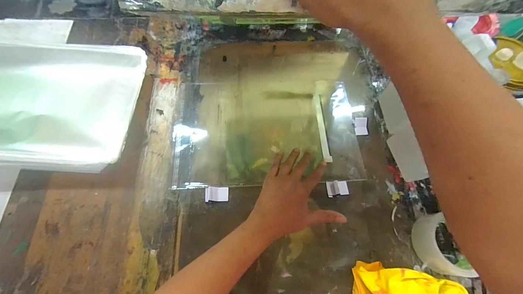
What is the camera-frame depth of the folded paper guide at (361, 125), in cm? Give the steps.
Edge pixels: (361, 117), (361, 135)
Physical size across the view ≈ 3.9 cm
Size in the image = 135 - 117 = 18 px
Focal length ≈ 240 px
Depth = focal length × physical size / size in the image = 240 × 3.9 / 18 = 52.0 cm
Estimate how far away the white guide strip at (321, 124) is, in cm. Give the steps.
Edge pixels: (315, 93), (328, 162)
Physical size across the view ≈ 15.1 cm
Size in the image = √((328 - 315)² + (162 - 93)²) = 70 px
Depth = focal length × physical size / size in the image = 240 × 15.1 / 70 = 51.8 cm
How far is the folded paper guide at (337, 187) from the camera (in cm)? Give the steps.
Edge pixels: (326, 189), (347, 186)
Physical size across the view ≈ 4.1 cm
Size in the image = √((347 - 326)² + (189 - 186)²) = 21 px
Depth = focal length × physical size / size in the image = 240 × 4.1 / 21 = 46.9 cm
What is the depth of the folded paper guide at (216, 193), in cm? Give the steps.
Edge pixels: (205, 194), (228, 194)
Physical size across the view ≈ 4.5 cm
Size in the image = 228 - 205 = 23 px
Depth = focal length × physical size / size in the image = 240 × 4.5 / 23 = 47.0 cm
